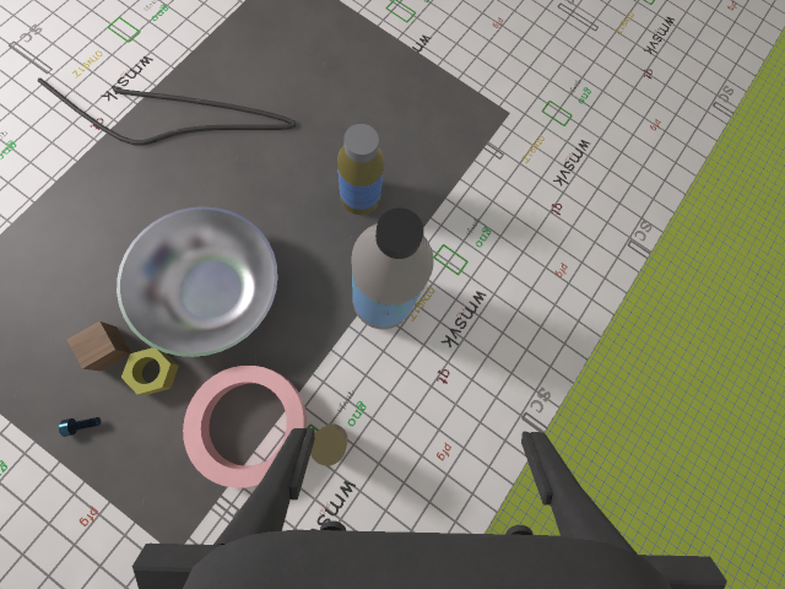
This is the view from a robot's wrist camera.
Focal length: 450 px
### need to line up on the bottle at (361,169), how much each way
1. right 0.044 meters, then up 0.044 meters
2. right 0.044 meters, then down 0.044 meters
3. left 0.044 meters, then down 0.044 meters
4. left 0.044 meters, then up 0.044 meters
4.

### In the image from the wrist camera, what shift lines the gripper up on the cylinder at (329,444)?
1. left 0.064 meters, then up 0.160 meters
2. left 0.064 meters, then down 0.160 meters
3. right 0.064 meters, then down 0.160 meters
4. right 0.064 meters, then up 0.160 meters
2.

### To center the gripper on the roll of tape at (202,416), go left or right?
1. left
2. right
1.

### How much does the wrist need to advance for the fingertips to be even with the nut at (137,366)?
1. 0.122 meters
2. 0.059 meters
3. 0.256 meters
3.

